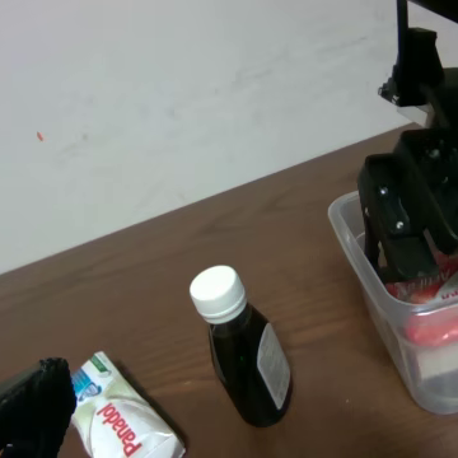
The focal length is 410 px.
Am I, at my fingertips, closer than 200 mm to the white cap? yes
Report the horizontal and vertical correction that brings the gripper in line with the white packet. left: 92 mm and down: 168 mm
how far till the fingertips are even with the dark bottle 120 mm
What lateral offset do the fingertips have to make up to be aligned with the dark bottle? left: 5 mm
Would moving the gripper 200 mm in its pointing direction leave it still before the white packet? no
